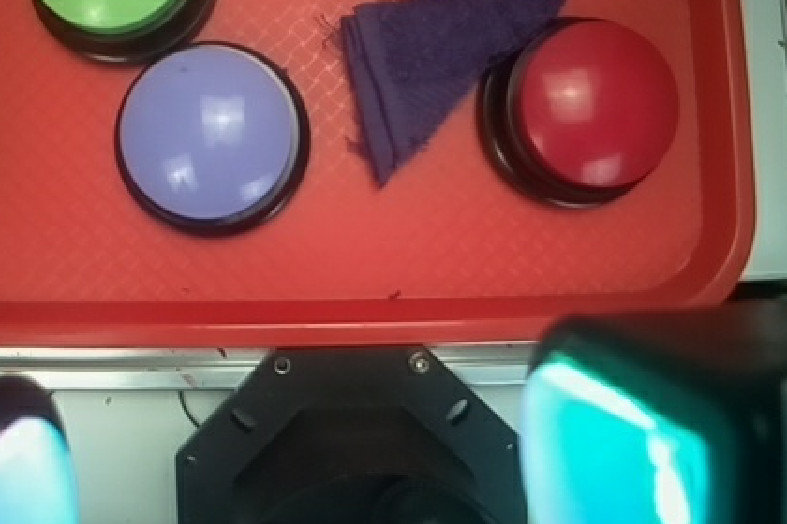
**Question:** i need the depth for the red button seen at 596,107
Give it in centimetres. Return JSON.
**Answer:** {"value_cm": 25.4}

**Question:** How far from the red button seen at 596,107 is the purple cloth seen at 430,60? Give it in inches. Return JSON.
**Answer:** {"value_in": 2.9}

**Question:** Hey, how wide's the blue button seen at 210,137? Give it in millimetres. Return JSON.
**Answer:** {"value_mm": 77}

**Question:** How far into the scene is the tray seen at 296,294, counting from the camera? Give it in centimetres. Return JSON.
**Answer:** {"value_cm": 28.5}

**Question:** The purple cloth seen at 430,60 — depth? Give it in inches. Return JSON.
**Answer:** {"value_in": 10.8}

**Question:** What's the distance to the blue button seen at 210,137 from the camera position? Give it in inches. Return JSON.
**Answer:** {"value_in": 10.0}

